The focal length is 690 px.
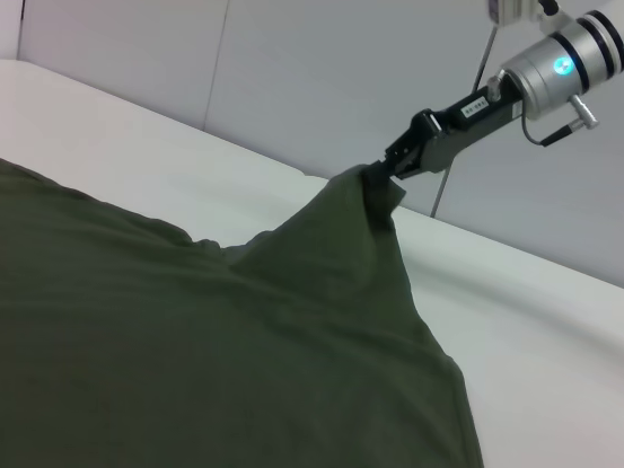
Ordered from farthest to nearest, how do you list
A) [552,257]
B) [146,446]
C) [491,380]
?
1. [552,257]
2. [491,380]
3. [146,446]

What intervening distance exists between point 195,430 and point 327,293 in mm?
209

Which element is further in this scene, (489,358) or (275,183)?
(275,183)

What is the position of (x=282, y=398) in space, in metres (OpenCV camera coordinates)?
(-0.018, 0.100, 0.417)

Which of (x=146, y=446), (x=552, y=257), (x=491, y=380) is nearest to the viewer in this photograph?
(x=146, y=446)

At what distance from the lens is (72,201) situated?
633 mm

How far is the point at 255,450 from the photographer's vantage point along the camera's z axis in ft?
1.20

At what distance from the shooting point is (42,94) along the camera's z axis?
98.1 cm

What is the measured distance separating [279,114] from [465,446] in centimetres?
64.4

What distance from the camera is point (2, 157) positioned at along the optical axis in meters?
0.70

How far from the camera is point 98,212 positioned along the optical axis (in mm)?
621

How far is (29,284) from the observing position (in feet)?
1.55

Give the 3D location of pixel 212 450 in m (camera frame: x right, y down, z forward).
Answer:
(-0.052, 0.113, 0.358)

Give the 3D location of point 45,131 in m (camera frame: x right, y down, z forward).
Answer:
(-0.320, -0.124, 0.825)

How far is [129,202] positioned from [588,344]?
1.472 ft

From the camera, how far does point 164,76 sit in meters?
1.05

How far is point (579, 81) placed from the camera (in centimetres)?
54.8

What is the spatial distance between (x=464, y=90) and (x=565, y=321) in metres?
0.33

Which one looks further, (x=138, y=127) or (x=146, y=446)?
(x=138, y=127)

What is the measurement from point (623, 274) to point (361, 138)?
0.36 metres

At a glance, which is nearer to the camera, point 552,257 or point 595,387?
point 595,387

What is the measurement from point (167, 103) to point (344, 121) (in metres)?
0.30

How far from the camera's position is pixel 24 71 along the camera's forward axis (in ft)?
3.53
